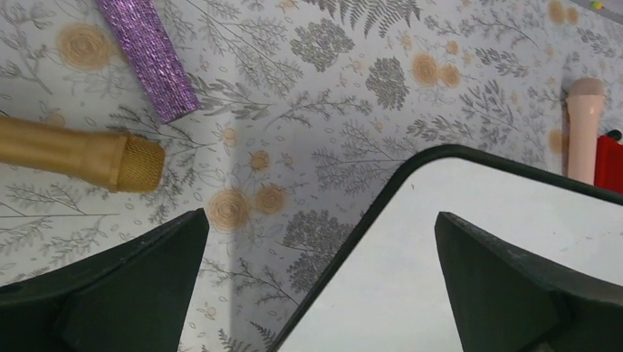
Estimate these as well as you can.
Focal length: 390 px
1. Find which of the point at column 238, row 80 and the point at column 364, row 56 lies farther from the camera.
The point at column 364, row 56
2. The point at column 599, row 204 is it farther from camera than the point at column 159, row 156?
No
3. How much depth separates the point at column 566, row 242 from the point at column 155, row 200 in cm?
8.7 cm
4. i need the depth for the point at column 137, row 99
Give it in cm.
33.9 cm
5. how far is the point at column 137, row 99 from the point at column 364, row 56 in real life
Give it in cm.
24.1 cm
